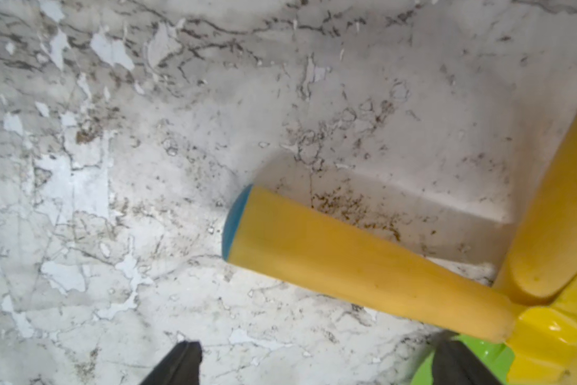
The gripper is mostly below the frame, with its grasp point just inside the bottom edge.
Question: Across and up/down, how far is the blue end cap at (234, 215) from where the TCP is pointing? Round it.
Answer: 1 in to the left and 1 in up

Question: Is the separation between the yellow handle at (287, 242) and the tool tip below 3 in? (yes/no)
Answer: Yes

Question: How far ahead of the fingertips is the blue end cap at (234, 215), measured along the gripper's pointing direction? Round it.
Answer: 1 in

